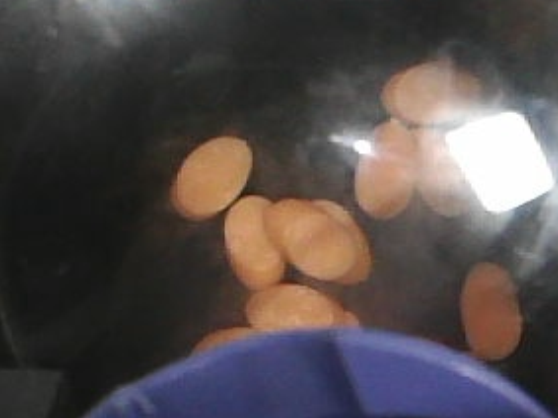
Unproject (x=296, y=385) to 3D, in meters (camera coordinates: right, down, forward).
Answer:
(0.002, 0.015, 0.084)

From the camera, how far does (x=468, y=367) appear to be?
0.085 metres

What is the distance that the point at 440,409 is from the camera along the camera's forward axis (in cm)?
8.5

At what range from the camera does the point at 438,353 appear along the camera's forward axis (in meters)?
0.085

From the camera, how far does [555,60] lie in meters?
0.186

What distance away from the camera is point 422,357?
85 mm

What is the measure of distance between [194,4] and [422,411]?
0.120 m

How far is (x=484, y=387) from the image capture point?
85 millimetres

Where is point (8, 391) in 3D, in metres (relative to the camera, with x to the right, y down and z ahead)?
(-0.028, 0.019, 0.101)

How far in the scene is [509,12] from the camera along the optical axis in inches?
7.32

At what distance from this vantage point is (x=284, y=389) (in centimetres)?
8.4

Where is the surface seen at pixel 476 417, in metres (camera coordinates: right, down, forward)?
(0.018, 0.018, 0.085)

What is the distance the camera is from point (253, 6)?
0.186 meters
